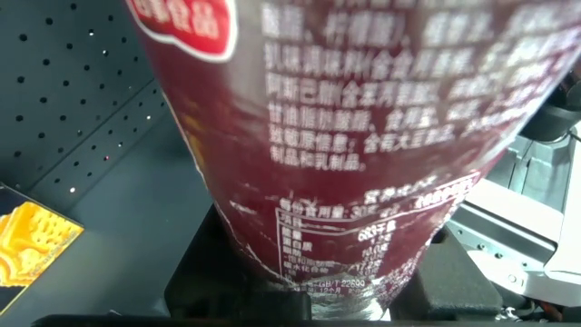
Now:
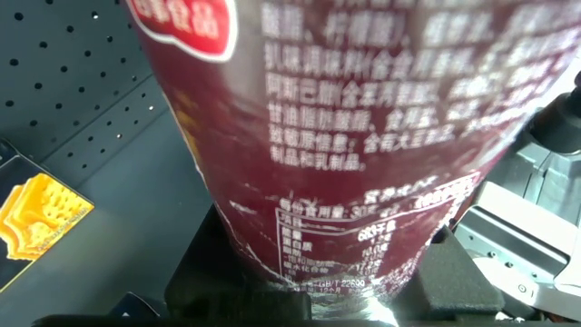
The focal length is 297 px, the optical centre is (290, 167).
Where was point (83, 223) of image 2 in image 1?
[73, 246]
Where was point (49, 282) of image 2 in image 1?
[43, 307]
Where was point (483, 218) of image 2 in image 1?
[471, 211]
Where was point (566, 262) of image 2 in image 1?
[554, 249]
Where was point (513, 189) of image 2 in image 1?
[498, 181]
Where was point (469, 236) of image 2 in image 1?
[458, 230]
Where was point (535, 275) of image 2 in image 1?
[525, 264]
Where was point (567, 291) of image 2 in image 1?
[557, 277]
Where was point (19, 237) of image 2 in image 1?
[10, 264]
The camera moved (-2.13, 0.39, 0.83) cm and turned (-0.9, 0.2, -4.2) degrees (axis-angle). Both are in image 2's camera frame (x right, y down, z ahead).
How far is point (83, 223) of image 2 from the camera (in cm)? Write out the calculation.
Match in image 1: (73, 246)
Lens distortion: small
Corrected for the turn = (73, 246) rotated by (0.9, -0.2, 4.2) degrees = (67, 225)
Parallax in x = 67 − 83 = -16 px
Pixels from centre = 67 − 290 = -223 px
Depth = (focal length × move right − pixels from centre × move ahead) ÷ parallax = (297 × (-2.13) − (-223) × 0.83) ÷ (-16) = (-632.61 − (-185.09)) ÷ (-16) = -447.52 ÷ (-16) = 28.0 cm
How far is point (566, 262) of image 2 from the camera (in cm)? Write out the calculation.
Match in image 1: (554, 249)
Lens distortion: small
Corrected for the turn = (554, 249) rotated by (0.9, -0.2, 4.2) degrees = (544, 263)
Parallax in x = 544 − 566 = -22 px
Pixels from centre = 544 − 290 = 254 px
Depth = (focal length × move right − pixels from centre × move ahead) ÷ parallax = (297 × (-2.13) − 254 × 0.83) ÷ (-22) = (-632.61 − 210.82) ÷ (-22) = -843.43 ÷ (-22) = 38.3 cm
